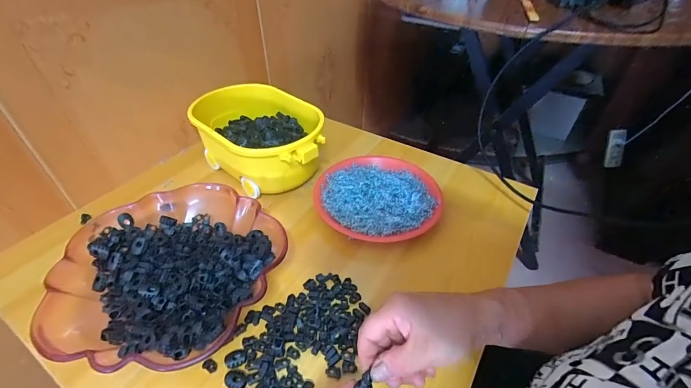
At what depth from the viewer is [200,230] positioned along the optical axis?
0.474m

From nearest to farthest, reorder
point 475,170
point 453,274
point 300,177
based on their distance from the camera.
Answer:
point 453,274
point 300,177
point 475,170

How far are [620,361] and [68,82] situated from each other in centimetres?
66.6

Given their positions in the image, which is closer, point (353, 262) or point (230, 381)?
point (230, 381)

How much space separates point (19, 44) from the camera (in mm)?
409

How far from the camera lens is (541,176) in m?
1.429

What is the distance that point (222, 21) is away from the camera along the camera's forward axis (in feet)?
2.074

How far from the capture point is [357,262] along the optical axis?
48.2 centimetres

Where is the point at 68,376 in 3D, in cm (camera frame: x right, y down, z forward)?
(-28.5, 18.7, 34.7)

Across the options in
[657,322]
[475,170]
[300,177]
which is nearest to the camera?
[657,322]

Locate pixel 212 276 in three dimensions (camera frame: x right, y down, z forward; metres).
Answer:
(-0.153, 0.095, 0.390)

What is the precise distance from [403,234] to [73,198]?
50.0 cm

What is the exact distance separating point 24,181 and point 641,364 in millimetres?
680

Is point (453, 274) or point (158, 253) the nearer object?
point (158, 253)

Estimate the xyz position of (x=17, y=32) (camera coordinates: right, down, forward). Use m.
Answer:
(-0.395, -0.194, 0.407)

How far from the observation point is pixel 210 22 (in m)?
0.621

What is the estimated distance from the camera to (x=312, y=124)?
0.581m

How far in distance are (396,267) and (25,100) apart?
0.535 m

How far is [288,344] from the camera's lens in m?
0.371

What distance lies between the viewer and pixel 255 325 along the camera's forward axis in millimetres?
389

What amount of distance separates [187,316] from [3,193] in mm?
331

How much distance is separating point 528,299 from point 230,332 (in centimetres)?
28.7
